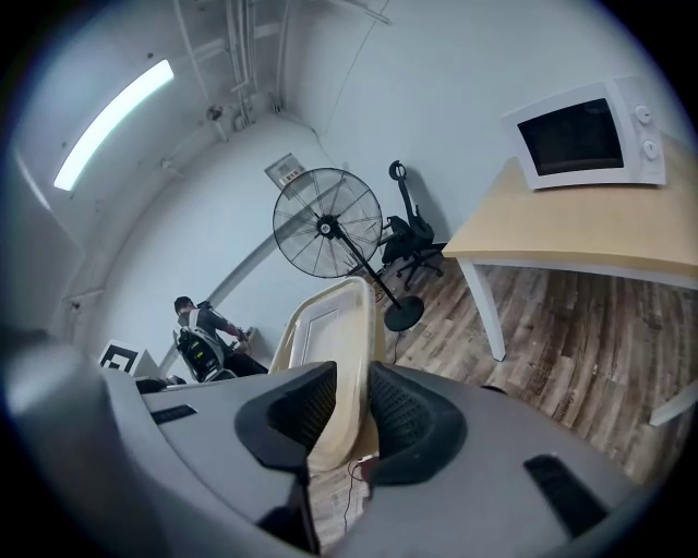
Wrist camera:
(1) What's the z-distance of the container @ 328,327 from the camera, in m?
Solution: around 0.164 m
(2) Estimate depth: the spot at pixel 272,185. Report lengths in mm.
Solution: around 2121 mm
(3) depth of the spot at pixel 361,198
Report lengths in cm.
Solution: around 112.5 cm
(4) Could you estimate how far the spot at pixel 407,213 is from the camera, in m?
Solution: around 1.610 m
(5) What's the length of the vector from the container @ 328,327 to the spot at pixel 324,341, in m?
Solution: around 0.015 m
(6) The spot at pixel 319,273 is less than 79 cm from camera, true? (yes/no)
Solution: no
